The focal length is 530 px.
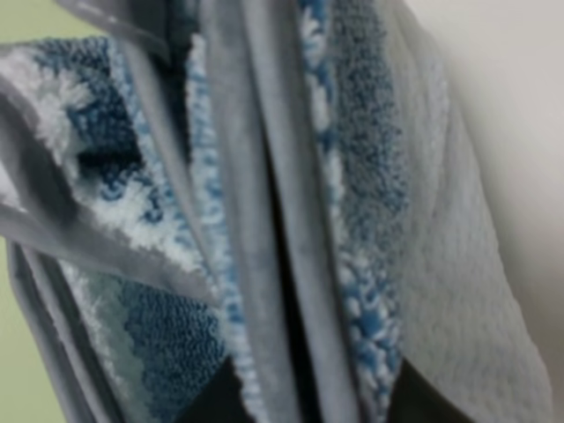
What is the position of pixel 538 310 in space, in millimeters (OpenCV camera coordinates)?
(133, 52, 279)

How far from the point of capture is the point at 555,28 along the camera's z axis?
27.4 cm

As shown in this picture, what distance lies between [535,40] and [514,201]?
8.2 cm

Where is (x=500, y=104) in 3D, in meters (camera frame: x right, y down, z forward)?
(0.113, -0.054, 0.279)

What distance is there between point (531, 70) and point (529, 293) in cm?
11.4

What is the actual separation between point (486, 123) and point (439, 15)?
0.200 feet

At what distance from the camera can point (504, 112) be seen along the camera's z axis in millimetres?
279

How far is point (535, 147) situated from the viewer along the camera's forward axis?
27.8cm

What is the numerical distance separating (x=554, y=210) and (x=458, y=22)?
0.108 metres

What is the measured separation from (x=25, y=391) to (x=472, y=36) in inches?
12.19

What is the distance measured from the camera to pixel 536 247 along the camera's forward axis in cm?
27.9

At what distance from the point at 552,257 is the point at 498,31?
119 millimetres

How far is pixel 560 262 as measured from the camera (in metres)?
0.279

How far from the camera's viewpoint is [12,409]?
30.5 centimetres

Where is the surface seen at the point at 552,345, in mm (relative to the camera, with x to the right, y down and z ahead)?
(140, 70, 280)

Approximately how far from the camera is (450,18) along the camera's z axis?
27.9 centimetres

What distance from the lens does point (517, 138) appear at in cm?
27.8

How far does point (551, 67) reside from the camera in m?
0.275
